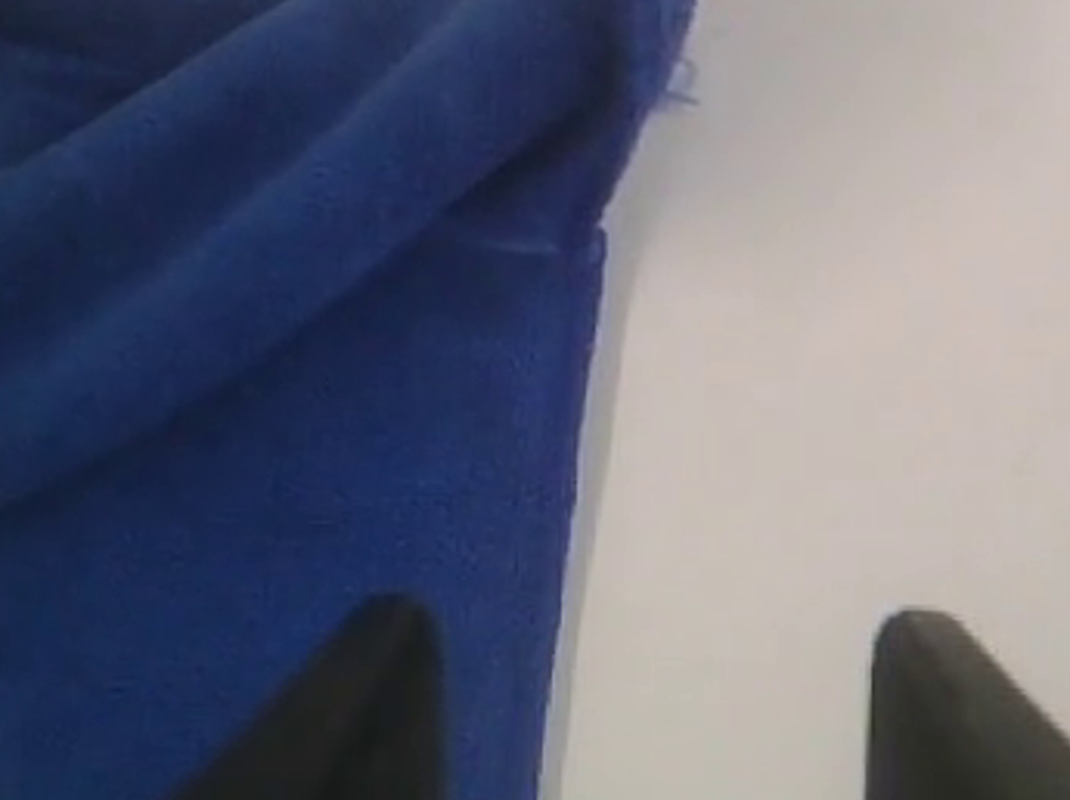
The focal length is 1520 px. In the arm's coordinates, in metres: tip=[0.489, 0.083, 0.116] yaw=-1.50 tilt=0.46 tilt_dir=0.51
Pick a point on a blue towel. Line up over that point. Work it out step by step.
Blue towel: pixel (128, 296)
Going straight down, the gripper lands at: (781, 573)
Gap right in the picture: about -0.096 m
Gap up in the picture: about 0.039 m
Picture right, in the arm's axes = (cos(yaw), sin(yaw)) = (cos(-1.50), sin(-1.50)) = (0.071, -0.997)
Picture up, in the arm's axes = (-sin(yaw), cos(yaw)) = (0.997, 0.071)
Move = gap right * picture right + gap up * picture up = -0.096 * (0.071, -0.997) + 0.039 * (0.997, 0.071) = (0.032, 0.098) m
New position = tip + move = (0.489, 0.083) + (0.032, 0.098) = (0.521, 0.181) m
Length of the move = sqrt(0.032^2 + 0.098^2) = 0.103 m
Lined up before moving (within 0.02 m)? 0.103 >= 0.02, so no
